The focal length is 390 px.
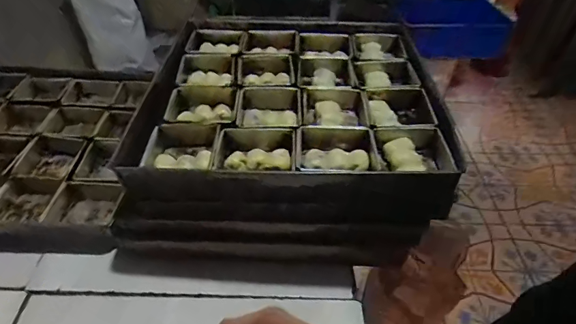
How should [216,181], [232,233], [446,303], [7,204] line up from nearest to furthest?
[216,181] → [232,233] → [7,204] → [446,303]

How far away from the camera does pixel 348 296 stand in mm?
592

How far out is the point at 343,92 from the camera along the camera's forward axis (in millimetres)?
644

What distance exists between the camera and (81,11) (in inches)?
86.99

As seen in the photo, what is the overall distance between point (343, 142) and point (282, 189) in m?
0.13

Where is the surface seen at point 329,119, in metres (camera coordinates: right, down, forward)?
(0.067, -0.069, 0.630)

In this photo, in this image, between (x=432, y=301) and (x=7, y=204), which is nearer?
(x=7, y=204)

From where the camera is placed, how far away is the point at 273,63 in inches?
29.56

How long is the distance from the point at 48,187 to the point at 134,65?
1967 mm

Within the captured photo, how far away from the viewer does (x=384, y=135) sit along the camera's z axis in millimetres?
570

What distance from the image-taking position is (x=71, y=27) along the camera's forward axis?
2.25 meters

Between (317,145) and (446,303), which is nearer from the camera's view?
(317,145)

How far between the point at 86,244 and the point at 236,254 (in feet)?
0.81

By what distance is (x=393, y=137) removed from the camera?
57.2 cm

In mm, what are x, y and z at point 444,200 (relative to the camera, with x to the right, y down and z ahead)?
(205, 51, 515)

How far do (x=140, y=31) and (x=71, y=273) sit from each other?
84.65 inches

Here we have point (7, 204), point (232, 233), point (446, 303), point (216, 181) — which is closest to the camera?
point (216, 181)

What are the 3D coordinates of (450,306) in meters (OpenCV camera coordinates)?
(0.459, 0.410, 1.102)

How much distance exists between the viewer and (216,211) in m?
0.54

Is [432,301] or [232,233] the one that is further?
[432,301]

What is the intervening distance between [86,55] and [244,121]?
85.48 inches

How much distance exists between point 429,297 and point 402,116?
665 millimetres

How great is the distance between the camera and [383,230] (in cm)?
55.9
